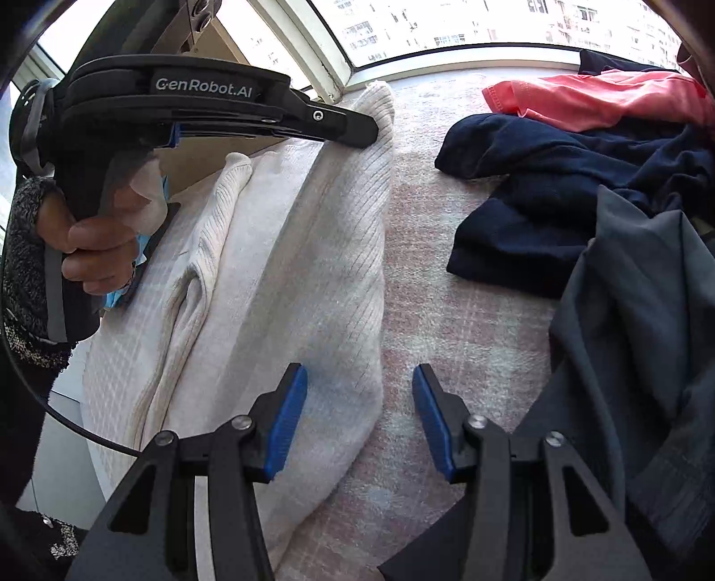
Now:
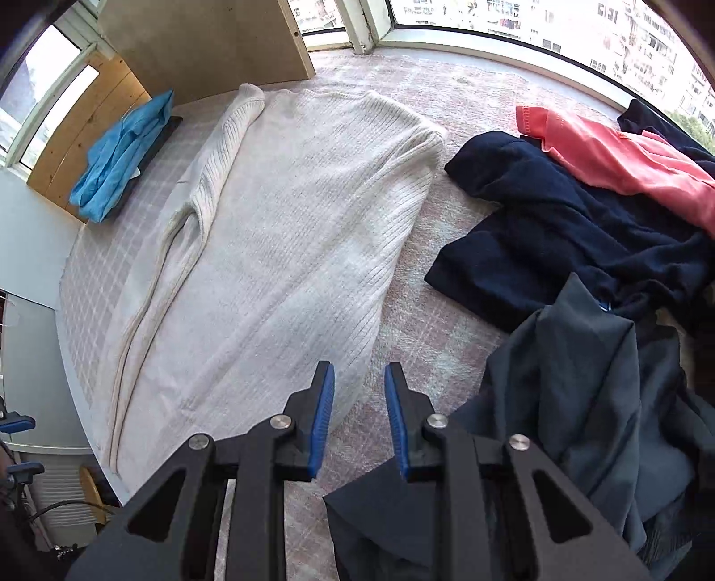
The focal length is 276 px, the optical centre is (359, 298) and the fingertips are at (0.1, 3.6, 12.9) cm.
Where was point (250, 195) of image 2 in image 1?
[249, 247]
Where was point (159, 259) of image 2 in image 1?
[167, 329]
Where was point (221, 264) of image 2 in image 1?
[226, 319]
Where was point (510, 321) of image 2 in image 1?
[556, 282]
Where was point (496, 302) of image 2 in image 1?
[535, 262]
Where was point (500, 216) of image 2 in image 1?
[504, 186]
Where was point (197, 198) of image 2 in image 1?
[197, 260]
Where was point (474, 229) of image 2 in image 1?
[483, 204]
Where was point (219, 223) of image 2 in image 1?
[222, 281]
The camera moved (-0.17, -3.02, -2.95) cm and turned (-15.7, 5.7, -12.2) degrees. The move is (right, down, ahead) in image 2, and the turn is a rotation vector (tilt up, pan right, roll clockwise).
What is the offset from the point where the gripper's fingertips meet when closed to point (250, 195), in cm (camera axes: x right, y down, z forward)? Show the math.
In image 1: (249, 247)
Lens distortion: too large to triangulate
Depth by eye ~ 22.3 cm
Right of the camera ~ -9.8 cm
Down from the camera ~ -9.3 cm
Offset = (right, down, depth) - fingertips = (-9.8, -9.3, 22.3) - (0.1, 3.6, 12.9) = (-9.9, -12.9, 9.4) cm
If I closed now, would that point be between the fingertips? no
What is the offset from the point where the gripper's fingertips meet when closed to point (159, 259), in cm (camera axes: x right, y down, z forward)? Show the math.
In image 1: (167, 329)
Lens distortion: too large to triangulate
Depth by eye ~ 22.6 cm
Right of the camera ~ -20.4 cm
Down from the camera ~ -4.0 cm
Offset = (right, down, depth) - fingertips = (-20.4, -4.0, 22.6) - (0.1, 3.6, 12.9) = (-20.5, -7.6, 9.7) cm
If I closed now, would that point be between the fingertips? no
